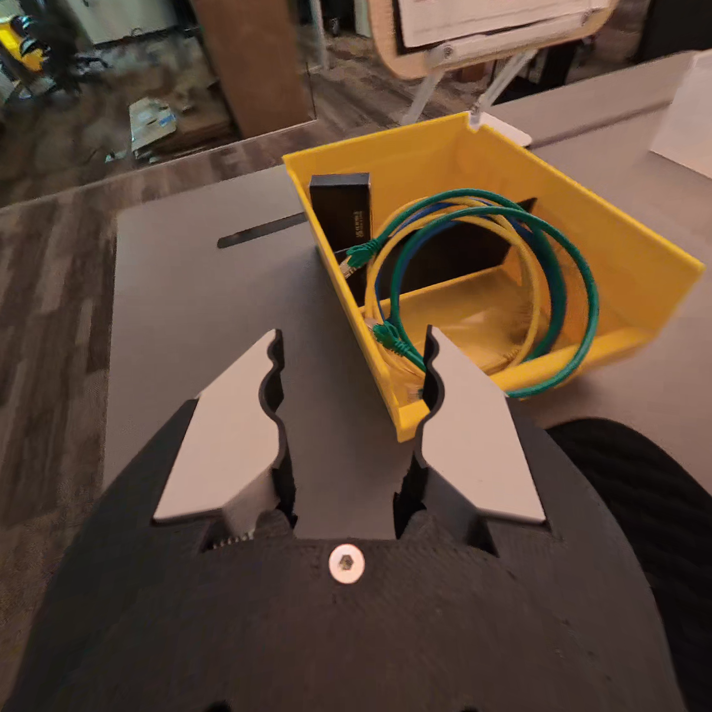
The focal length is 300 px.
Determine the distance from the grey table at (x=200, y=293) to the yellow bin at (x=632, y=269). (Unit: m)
roughly 0.41 meters
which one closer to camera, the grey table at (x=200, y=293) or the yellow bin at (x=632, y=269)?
the yellow bin
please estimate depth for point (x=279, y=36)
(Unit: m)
roughly 1.96 meters
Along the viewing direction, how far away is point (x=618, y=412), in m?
roughly 0.24 meters
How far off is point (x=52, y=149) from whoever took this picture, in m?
roughly 2.60 meters
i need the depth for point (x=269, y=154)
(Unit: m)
roughly 2.15 meters
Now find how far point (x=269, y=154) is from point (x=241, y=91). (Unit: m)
roughly 0.44 meters
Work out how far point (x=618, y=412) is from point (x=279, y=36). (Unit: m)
roughly 2.84 meters
